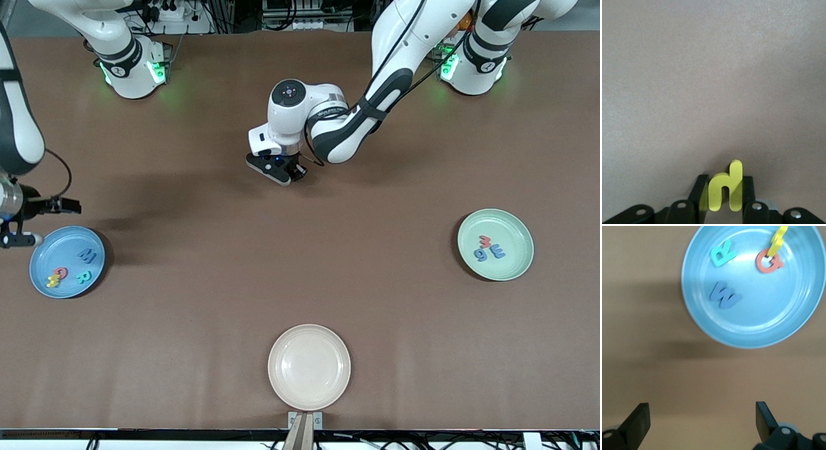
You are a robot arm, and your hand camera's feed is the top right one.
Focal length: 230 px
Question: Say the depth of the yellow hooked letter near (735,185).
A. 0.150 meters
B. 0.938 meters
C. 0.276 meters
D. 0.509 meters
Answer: A

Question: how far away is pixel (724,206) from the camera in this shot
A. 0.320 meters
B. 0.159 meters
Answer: B

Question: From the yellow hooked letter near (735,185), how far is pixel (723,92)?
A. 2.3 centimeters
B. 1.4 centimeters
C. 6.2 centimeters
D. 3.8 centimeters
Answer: C

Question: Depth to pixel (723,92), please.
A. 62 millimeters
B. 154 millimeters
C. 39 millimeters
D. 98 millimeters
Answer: B

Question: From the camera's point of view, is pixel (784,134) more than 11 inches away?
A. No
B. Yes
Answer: A

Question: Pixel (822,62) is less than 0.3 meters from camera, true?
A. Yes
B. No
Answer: A

